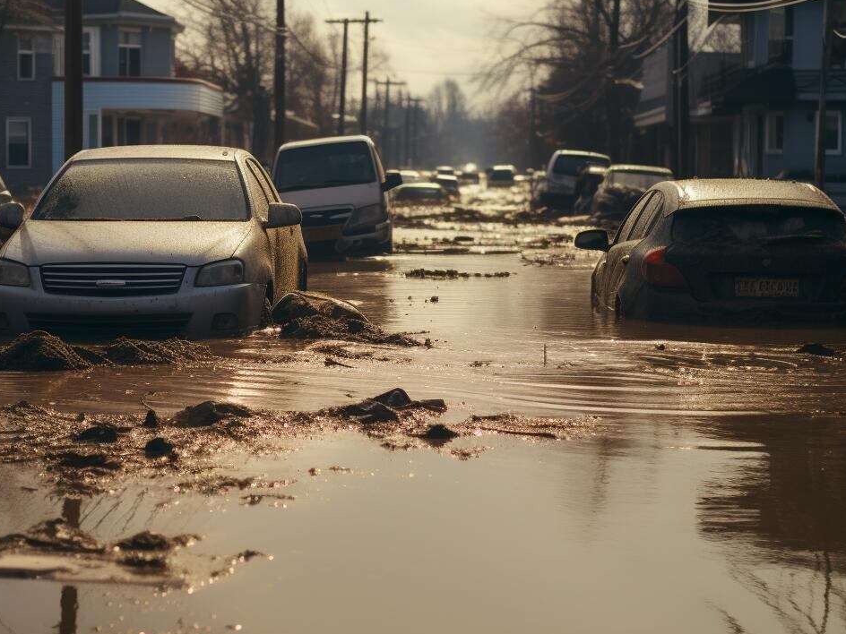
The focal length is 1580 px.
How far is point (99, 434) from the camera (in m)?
7.387
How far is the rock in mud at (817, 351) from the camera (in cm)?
1121.9
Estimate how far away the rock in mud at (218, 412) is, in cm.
790.6
